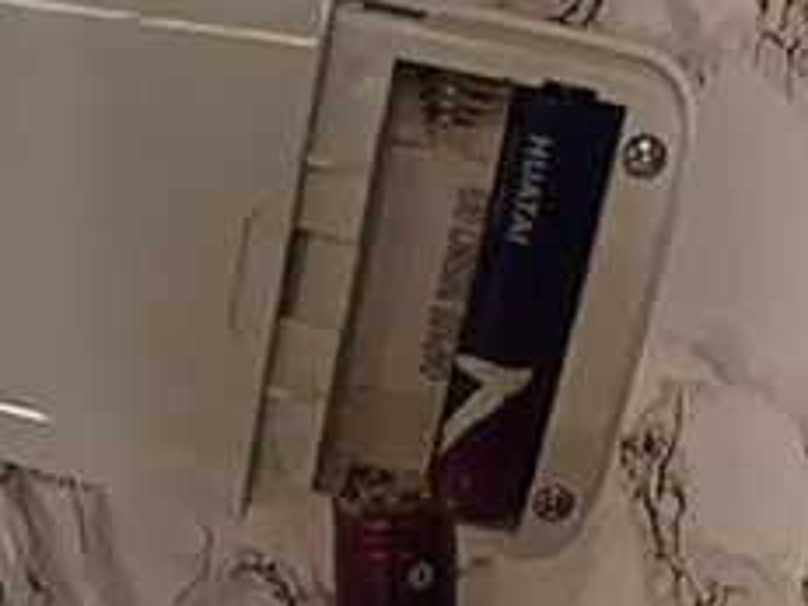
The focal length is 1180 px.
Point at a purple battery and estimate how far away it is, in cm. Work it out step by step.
Location: (561, 138)
Edges: (469, 294), (574, 318)
Apparent size = sqrt((574 - 469)^2 + (318 - 294)^2) = 108 px
True size: about 1.0 cm
Distance from the camera = focal length * true size / apparent size = 1180 * 1.0 / 108 = 10.9 cm
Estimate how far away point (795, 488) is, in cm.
21.7
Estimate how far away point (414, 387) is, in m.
0.114
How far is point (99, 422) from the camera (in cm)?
11.6
